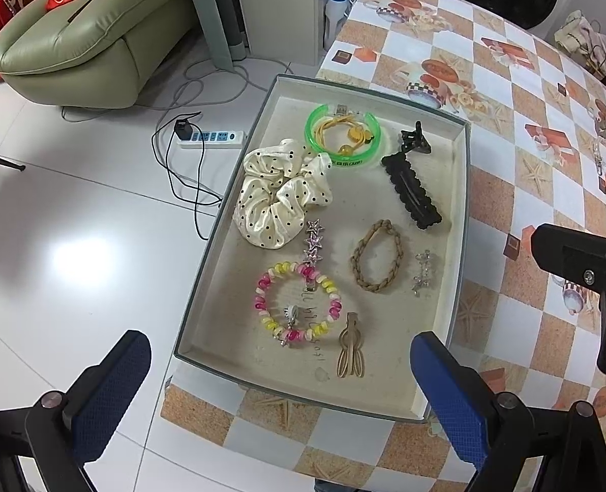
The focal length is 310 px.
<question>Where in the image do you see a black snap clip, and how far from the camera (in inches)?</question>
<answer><412, 191>, 11.5 inches</answer>
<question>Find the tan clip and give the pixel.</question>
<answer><351, 348></answer>
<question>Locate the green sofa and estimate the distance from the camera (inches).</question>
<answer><99, 28>, 20.5 inches</answer>
